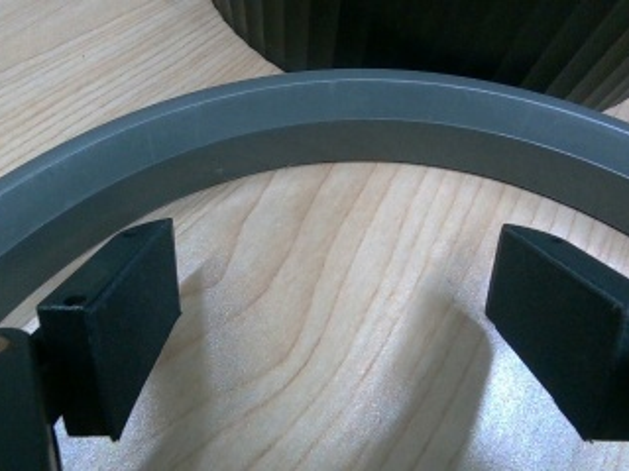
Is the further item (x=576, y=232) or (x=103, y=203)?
(x=576, y=232)

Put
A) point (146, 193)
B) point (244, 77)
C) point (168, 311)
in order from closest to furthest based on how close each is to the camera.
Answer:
1. point (168, 311)
2. point (146, 193)
3. point (244, 77)

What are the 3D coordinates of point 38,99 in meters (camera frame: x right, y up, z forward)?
(-0.086, 0.042, 0.128)

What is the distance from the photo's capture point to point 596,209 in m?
0.121

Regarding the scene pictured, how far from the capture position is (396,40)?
0.113 m

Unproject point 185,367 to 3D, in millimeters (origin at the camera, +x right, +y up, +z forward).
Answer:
(-29, -30, 95)

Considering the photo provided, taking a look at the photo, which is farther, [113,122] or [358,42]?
[358,42]

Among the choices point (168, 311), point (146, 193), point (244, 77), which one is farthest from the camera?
point (244, 77)

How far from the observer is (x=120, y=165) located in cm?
9.5

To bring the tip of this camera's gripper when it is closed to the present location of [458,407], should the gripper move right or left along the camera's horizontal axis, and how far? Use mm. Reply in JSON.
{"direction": "right", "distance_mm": 28}

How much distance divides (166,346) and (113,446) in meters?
0.022

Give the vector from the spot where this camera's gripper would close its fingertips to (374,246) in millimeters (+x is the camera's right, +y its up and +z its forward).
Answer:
(11, 5, 0)

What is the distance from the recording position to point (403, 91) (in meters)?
0.109

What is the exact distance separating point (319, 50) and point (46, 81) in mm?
87

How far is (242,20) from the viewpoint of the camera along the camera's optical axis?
0.138m

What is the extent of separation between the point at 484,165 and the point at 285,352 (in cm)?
7.6

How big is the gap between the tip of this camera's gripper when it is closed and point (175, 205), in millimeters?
45

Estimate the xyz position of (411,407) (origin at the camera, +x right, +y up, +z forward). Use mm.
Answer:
(21, -38, 95)

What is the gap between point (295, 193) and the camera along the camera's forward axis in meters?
0.119

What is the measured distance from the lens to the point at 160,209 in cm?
11.3

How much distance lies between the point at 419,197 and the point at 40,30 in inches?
5.49

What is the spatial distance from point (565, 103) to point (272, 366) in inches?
3.85

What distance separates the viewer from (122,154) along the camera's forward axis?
0.095 meters

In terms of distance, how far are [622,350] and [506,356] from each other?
1.67 inches

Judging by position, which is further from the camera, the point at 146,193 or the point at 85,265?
the point at 146,193

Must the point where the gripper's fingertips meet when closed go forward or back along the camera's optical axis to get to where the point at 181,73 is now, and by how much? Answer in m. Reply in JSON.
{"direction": "forward", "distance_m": 0.024}

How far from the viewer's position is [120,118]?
0.095 m
